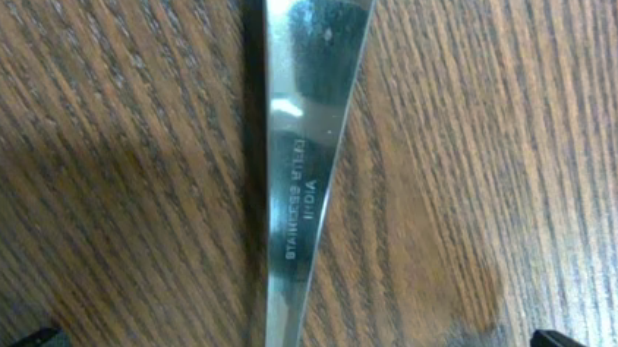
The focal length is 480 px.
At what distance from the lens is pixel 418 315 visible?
0.326 ft

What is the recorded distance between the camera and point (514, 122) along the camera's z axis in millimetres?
85

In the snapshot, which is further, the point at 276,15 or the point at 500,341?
the point at 500,341

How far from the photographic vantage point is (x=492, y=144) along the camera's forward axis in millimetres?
86

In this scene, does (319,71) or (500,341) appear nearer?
(319,71)

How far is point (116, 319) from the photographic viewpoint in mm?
93

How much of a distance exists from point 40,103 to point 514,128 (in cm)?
8.1

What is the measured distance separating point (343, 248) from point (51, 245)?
0.055 m

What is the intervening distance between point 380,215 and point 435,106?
0.022 meters

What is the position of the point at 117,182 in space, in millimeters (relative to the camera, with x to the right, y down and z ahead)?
(-34, 2, 83)

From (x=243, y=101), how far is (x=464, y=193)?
0.044m

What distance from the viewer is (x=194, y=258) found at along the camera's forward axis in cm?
9.0

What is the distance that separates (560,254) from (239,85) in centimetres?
7.2

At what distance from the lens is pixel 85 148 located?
0.263ft

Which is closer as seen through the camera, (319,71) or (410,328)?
(319,71)

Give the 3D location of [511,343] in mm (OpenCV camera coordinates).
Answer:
(44, 37, 104)

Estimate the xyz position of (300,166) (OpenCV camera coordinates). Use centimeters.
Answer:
(-0.1, -0.1, 8.4)

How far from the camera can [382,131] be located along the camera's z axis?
8.4 centimetres

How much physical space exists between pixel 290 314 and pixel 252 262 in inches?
0.56

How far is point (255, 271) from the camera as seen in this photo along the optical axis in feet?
0.302

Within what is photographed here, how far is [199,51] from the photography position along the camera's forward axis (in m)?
0.076
